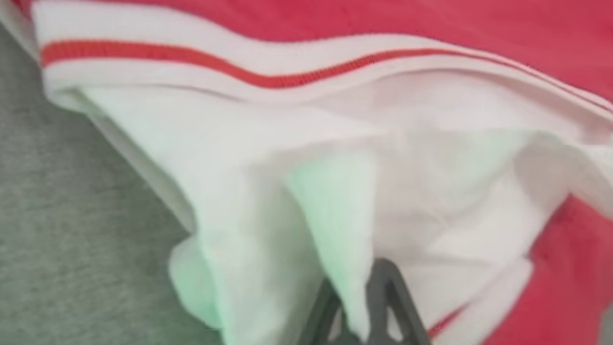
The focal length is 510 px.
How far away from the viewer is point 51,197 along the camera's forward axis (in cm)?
10.8

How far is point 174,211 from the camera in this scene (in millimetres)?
116

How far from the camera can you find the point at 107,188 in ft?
0.371

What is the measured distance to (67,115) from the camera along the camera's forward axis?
116 millimetres

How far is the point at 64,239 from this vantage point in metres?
0.105

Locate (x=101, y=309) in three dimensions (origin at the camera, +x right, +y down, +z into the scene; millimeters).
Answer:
(-40, 27, 103)

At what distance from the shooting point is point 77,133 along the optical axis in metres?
0.115

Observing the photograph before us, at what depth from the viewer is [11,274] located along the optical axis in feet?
0.324

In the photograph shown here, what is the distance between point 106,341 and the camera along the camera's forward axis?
0.101 meters

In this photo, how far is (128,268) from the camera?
10.8cm

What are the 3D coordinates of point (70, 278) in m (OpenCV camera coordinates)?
(-0.045, 0.021, 0.103)

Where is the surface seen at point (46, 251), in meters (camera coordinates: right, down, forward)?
(-0.049, 0.015, 0.103)
